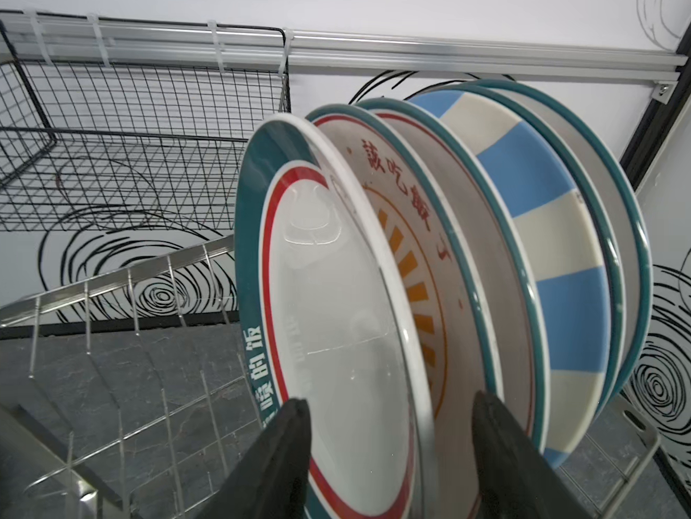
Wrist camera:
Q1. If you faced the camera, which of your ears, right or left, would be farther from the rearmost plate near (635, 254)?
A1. right

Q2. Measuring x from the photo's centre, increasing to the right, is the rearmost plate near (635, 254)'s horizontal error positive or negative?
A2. positive

